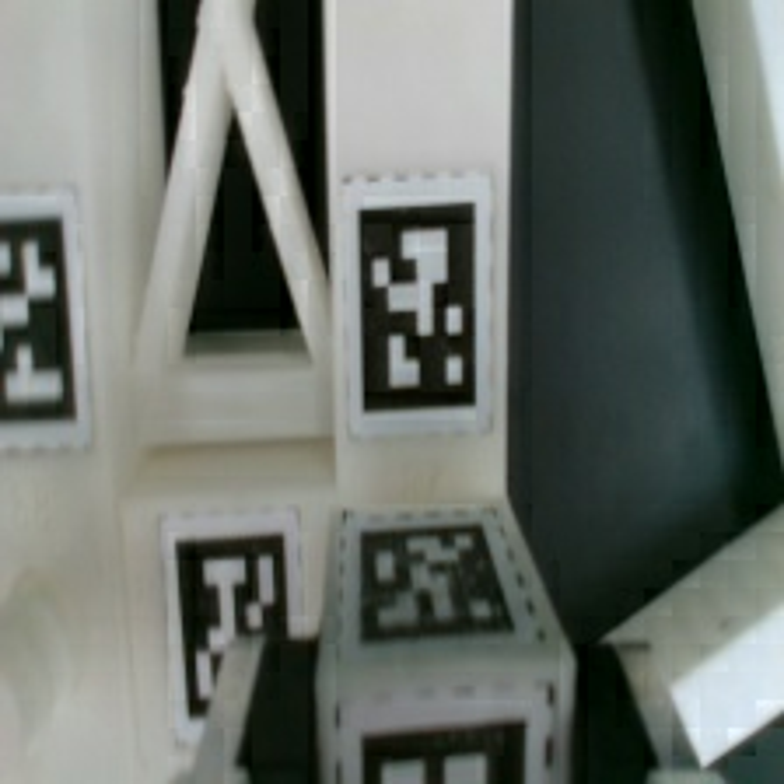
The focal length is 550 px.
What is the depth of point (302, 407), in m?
0.10
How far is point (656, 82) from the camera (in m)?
0.18
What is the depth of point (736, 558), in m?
0.19
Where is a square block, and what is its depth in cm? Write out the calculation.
Position in the image: (414, 271)
Edge pixels: (348, 307), (488, 304)
Span in pixels = √((488 - 348)² + (307 - 304)²) = 140 px
Actual span ≈ 2.3 cm
Depth = focal length · actual span / span in pixels = 550 · 2.3 / 140 = 9.0 cm
